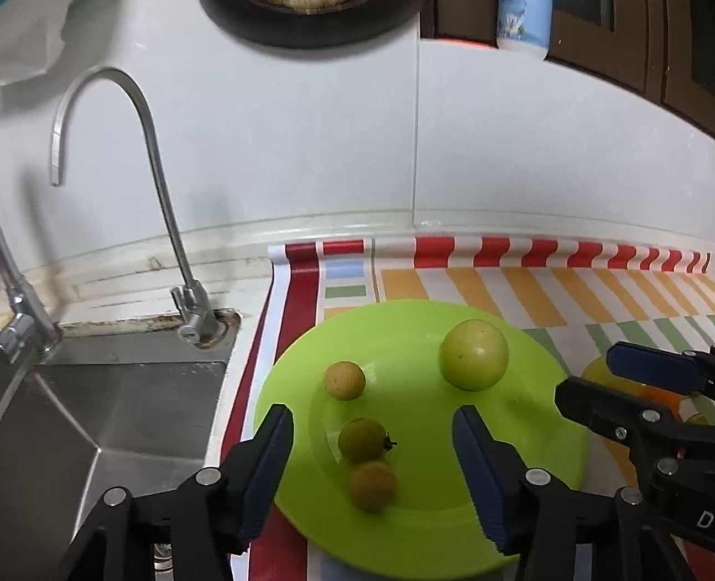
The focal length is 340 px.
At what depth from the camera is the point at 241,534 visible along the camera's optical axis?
0.059 meters

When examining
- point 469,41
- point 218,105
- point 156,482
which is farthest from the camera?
point 469,41

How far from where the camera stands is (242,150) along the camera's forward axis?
0.311m

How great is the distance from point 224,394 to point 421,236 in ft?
0.809

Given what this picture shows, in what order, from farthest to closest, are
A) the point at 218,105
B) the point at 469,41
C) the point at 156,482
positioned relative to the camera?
the point at 469,41 > the point at 218,105 > the point at 156,482

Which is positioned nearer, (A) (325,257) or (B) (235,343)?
(B) (235,343)

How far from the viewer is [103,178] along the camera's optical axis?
303 millimetres

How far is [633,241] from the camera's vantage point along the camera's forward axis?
0.366 meters

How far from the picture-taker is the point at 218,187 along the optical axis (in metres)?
0.331

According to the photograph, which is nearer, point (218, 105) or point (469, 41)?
point (218, 105)

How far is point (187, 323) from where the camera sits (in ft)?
0.897

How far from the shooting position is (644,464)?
0.062m

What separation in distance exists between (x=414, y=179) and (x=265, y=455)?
314 mm

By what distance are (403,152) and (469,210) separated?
100 mm

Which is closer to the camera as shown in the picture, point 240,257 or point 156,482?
point 156,482

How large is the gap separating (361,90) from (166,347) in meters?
0.318

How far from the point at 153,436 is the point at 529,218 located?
1.480ft

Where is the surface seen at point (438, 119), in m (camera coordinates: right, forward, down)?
(0.078, 0.303, -0.173)

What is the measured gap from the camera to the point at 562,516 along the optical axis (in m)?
0.052

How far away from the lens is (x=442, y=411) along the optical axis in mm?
215

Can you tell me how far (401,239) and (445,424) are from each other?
0.203 meters

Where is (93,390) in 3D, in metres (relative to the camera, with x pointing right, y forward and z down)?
(-0.279, 0.266, 0.095)

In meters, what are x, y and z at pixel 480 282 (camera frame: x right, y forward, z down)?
(0.132, 0.350, -0.011)
